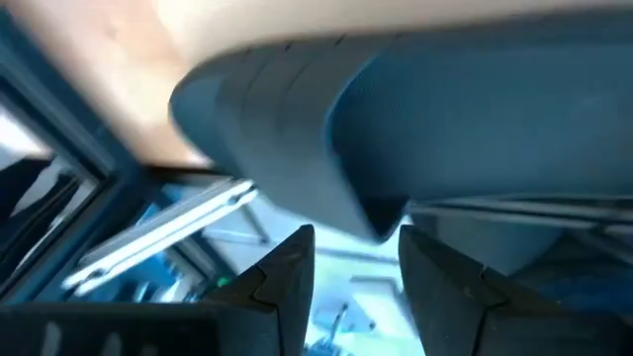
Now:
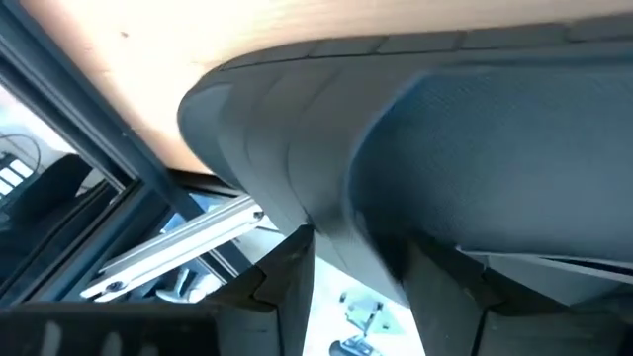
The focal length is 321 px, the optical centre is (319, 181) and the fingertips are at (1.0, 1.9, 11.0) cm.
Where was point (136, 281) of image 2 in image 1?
[119, 266]
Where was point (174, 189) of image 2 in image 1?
[148, 182]
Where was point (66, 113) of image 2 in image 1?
[43, 111]
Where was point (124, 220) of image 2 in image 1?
[101, 212]
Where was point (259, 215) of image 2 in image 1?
[236, 198]
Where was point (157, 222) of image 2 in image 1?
[133, 213]
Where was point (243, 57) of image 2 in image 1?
[227, 53]
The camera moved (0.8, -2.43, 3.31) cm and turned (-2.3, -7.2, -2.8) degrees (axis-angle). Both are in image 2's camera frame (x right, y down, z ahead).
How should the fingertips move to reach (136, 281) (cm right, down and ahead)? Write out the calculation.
Same point in image 1: (119, 266)
Lens distortion: small
With the camera's turn undone = (119, 266) rotated by (2.3, 7.2, 2.8) degrees = (169, 239)
Disparity in y = 239 - 281 = -42 px
Pixels from centre = 239 - 181 = 58 px
Depth = (focal length * move down - pixels from centre * move ahead) / disparity = (321 * (-2.43) - 58 * 3.31) / (-42) = (-780.03 - 191.98) / (-42) = -972.01 / (-42) = 23.1 cm
Right of the camera ~ -13.3 cm
Down from the camera ~ 7.3 cm
Offset = (right, down, depth) - fingertips = (-13.3, 7.3, 23.1) - (1.0, 1.9, 11.0) = (-14.3, 5.4, 12.1) cm
Would closing now pinch that exact spot? no
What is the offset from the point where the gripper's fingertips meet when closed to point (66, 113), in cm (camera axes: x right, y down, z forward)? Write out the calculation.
Same point in image 1: (43, 111)
Lens distortion: small
With the camera's turn undone = (43, 111) rotated by (2.3, 7.2, 2.8) degrees = (108, 93)
Disparity in x = 108 - 66 = 42 px
Pixels from centre = 108 - 319 = -211 px
Depth = (focal length * move right - pixels from centre * move ahead) / disparity = (321 * 0.8 - (-211) * 3.31) / 42 = (256.8 - (-698.41)) / 42 = 955.21 / 42 = 22.7 cm
Right of the camera ~ -18.1 cm
Down from the camera ~ -4.9 cm
Offset = (right, down, depth) - fingertips = (-18.1, -4.9, 22.7) - (1.0, 1.9, 11.0) = (-19.1, -6.8, 11.7) cm
Would closing now pinch that exact spot? no
